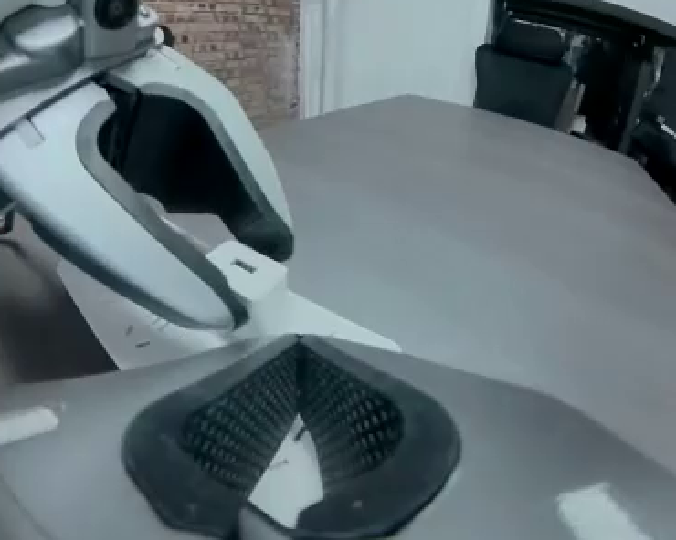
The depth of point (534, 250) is 23.7 centimetres.
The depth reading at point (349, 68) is 142.2 centimetres.
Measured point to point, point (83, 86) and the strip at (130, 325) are 11.1 centimetres apart.
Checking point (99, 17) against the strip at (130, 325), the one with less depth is point (99, 17).
